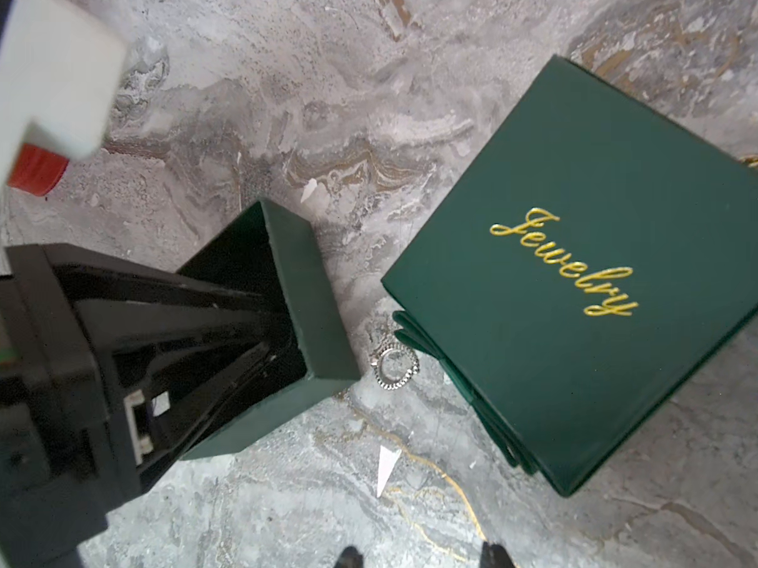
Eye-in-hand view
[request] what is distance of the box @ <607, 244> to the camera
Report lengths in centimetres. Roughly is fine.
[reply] 11 cm
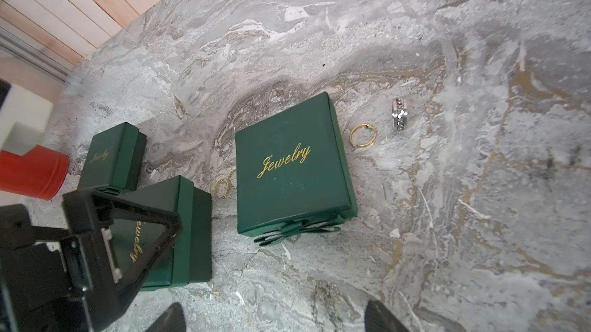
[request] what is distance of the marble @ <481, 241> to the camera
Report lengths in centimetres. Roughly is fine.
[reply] 13 cm
